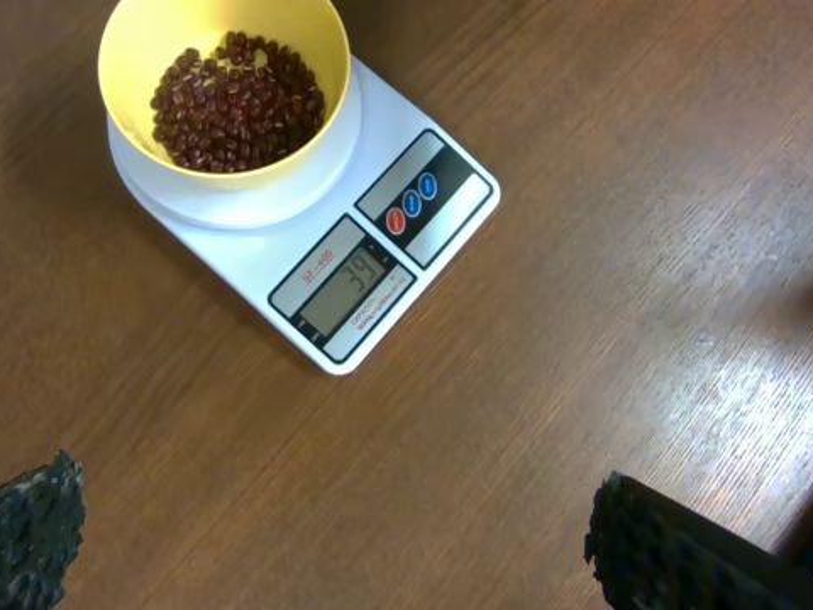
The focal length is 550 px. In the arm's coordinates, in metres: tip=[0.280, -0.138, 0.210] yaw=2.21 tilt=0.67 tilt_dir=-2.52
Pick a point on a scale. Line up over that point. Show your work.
Scale: pixel (363, 255)
Going straight down, the gripper lands at: (336, 450)
Error right in the image ≈ 0.014 m
Error up in the image ≈ 0.108 m
Image right, in the arm's axes = (cos(yaw), sin(yaw)) = (cos(2.21), sin(2.21)) = (-0.597, 0.803)
Image up, in the arm's axes = (-sin(yaw), cos(yaw)) = (-0.803, -0.597)
Move = error right × image right + error up × image up = 0.014 × (-0.597, 0.803) + 0.108 × (-0.803, -0.597) = (-0.095, -0.053) m
Goal = tip + move = (0.280, -0.138) + (-0.095, -0.053) = (0.185, -0.191) m
Length of the move = √((-0.095)² + (-0.053)²) = 0.109 m
Lined up before the move (within 0.02 m)? 0.109 ≥ 0.02, so no
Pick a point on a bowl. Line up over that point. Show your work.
Bowl: pixel (227, 85)
Going straight down, the gripper lands at: (336, 450)
Error right in the image ≈ -0.061 m
Error up in the image ≈ 0.194 m
Image right, in the arm's axes = (cos(yaw), sin(yaw)) = (cos(2.21), sin(2.21)) = (-0.597, 0.803)
Image up, in the arm's axes = (-sin(yaw), cos(yaw)) = (-0.803, -0.597)
Move = error right × image right + error up × image up = -0.061 × (-0.597, 0.803) + 0.194 × (-0.803, -0.597) = (-0.119, -0.165) m
Goal = tip + move = (0.280, -0.138) + (-0.119, -0.165) = (0.161, -0.303) m
Length of the move = √((-0.119)² + (-0.165)²) = 0.203 m
Lined up before the move (within 0.02 m)? 0.203 ≥ 0.02, so no
